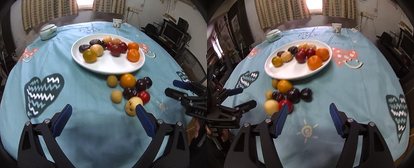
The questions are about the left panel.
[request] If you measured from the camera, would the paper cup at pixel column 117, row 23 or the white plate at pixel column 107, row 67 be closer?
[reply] white plate
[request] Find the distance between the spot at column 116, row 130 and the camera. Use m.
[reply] 0.131
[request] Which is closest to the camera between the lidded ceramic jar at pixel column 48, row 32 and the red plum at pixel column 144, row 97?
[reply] red plum
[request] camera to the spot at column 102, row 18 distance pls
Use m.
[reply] 0.904
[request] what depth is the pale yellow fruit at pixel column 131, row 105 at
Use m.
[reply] 0.135
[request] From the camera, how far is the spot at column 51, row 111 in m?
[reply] 0.140
